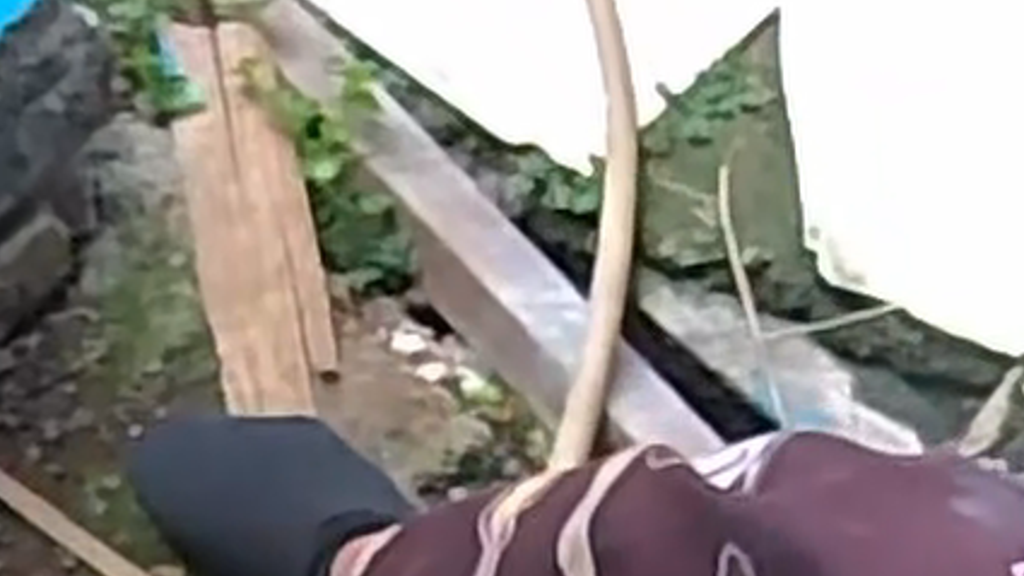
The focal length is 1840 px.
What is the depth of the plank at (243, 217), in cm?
95.9
